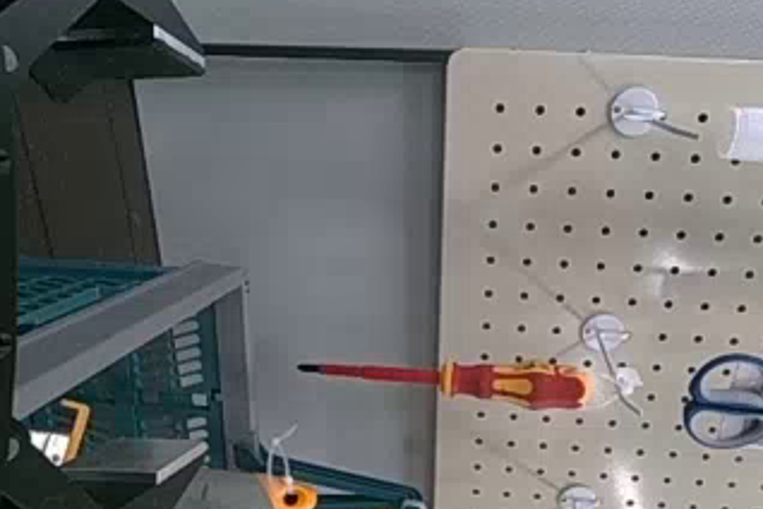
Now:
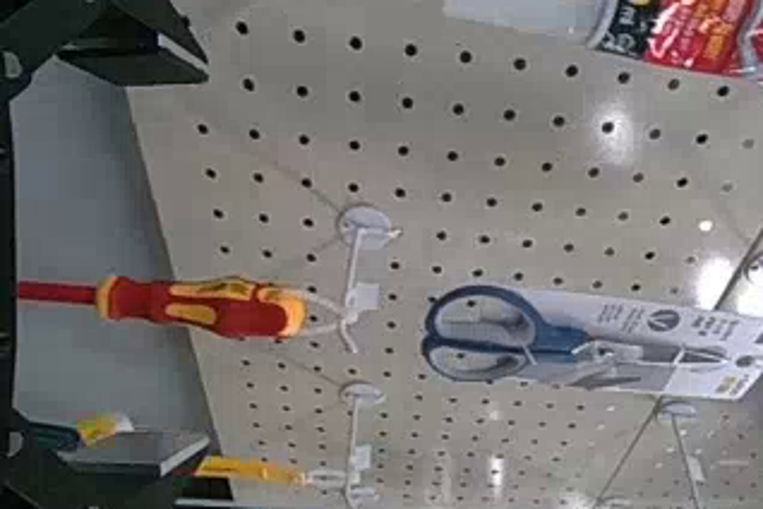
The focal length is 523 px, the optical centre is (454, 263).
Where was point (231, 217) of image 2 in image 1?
[496, 328]
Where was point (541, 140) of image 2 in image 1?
[745, 254]
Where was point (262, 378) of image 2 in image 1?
[488, 483]
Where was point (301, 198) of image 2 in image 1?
[553, 310]
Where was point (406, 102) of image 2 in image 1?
[642, 232]
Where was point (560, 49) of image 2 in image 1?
[756, 187]
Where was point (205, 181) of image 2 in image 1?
[483, 300]
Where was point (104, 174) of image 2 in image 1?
[393, 303]
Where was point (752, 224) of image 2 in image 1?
out of view
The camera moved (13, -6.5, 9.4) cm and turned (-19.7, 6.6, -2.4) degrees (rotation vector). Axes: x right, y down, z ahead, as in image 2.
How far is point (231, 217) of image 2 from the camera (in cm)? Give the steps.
Match in image 1: (496, 328)
Lens distortion: small
Without the rotation = (496, 328) rotated by (19.7, -6.6, 2.4) degrees = (436, 146)
Shift in x = 436 − 231 = 205 px
Pixels from centre = 436 − 454 = -18 px
Depth = (focal length × move right − pixels from centre × move ahead) ÷ shift = (523 × 13 − (-18) × 9.4) ÷ 205 = (6799 − (-169.2)) ÷ 205 = 6968.2 ÷ 205 = 34.0 cm
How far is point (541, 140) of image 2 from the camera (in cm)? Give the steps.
Match in image 1: (745, 254)
Lens distortion: small
Without the rotation = (745, 254) rotated by (19.7, -6.6, 2.4) degrees = (689, 83)
Shift in x = 689 − 541 = 148 px
Pixels from centre = 689 − 454 = 235 px
Depth = (focal length × move right − pixels from centre × move ahead) ÷ shift = (523 × 13 − 235 × 9.4) ÷ 148 = (6799 − 2209) ÷ 148 = 4590 ÷ 148 = 31.0 cm
